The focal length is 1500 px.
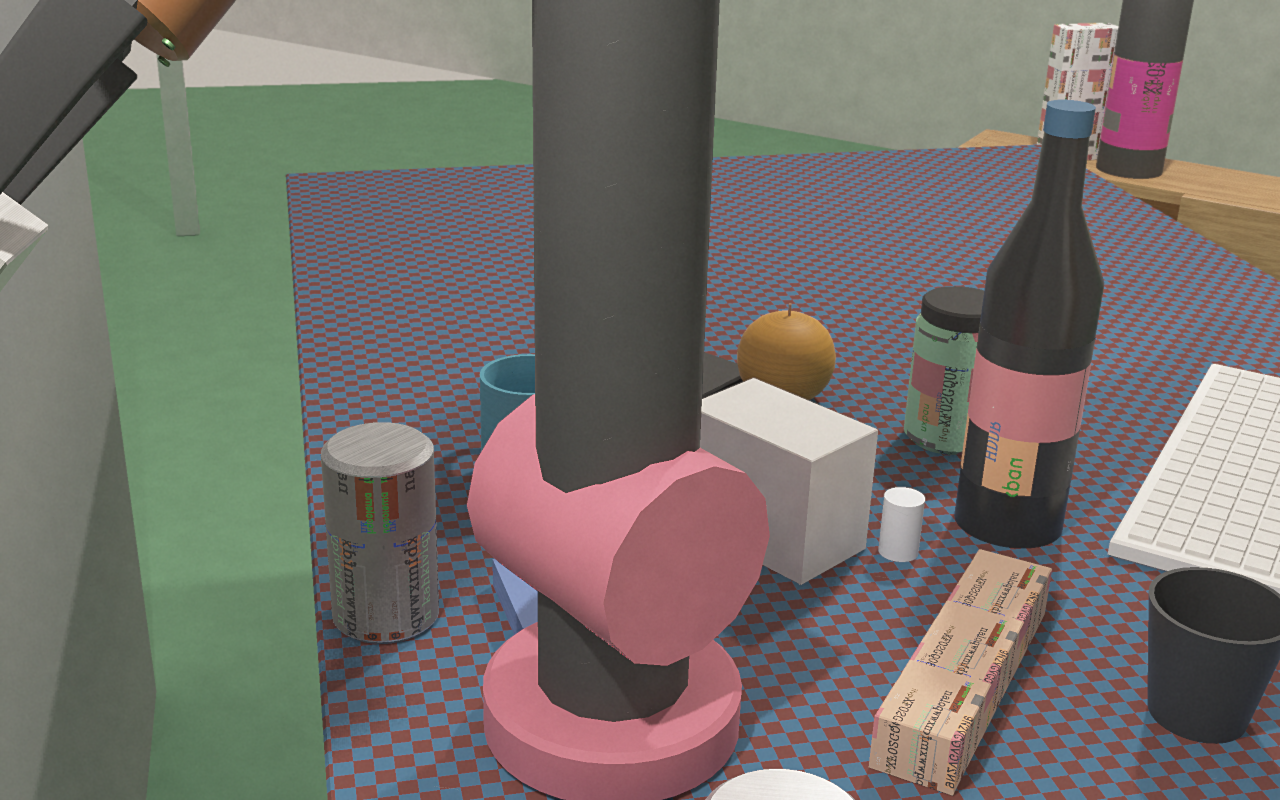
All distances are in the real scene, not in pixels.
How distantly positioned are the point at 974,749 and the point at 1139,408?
1.690ft

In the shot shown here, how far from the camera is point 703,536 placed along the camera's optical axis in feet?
2.451

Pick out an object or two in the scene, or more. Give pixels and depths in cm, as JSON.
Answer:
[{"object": "can", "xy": [381, 531], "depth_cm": 87.5}, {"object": "cup", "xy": [1204, 667], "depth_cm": 82.0}]

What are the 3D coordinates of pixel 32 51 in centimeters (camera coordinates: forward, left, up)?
(47.5, 19.3, 11.0)

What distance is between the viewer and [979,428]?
1.022 metres

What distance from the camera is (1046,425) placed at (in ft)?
3.273

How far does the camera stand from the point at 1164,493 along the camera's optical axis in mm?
1081

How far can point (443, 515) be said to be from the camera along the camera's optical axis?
3.468 feet

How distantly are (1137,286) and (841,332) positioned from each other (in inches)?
13.68

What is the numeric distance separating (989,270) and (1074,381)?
0.302ft

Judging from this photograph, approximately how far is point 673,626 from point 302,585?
165.0 centimetres

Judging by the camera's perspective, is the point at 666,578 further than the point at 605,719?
No

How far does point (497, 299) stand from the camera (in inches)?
56.48

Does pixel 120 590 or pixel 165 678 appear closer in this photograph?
pixel 120 590

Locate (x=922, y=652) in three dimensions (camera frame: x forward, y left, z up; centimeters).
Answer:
(85.8, -16.2, -14.5)

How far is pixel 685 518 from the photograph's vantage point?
733 millimetres

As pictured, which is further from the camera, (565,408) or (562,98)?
(565,408)

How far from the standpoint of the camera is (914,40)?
4.495 meters
